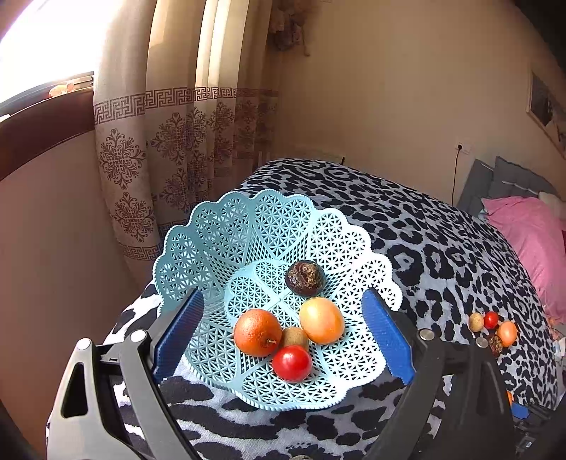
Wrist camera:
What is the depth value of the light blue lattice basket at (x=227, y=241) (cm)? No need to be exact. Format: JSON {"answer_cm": 23}
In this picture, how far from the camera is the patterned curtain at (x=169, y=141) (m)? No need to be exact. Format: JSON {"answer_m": 0.50}
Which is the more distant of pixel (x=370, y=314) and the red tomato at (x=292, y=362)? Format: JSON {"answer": "red tomato at (x=292, y=362)"}
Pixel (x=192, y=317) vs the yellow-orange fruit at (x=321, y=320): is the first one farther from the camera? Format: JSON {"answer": false}
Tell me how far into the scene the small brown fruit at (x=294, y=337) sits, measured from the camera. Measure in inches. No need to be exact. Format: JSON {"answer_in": 6}
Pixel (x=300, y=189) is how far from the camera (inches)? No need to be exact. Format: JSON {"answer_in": 15}
